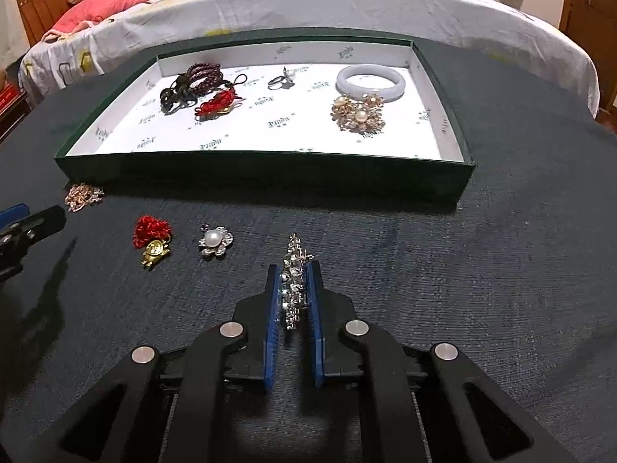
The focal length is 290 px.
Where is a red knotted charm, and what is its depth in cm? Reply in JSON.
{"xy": [150, 229], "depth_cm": 16.1}
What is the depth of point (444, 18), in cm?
38.7
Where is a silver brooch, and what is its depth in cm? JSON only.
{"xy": [215, 239], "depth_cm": 15.7}
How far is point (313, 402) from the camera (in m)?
0.103
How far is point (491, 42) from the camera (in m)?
0.373
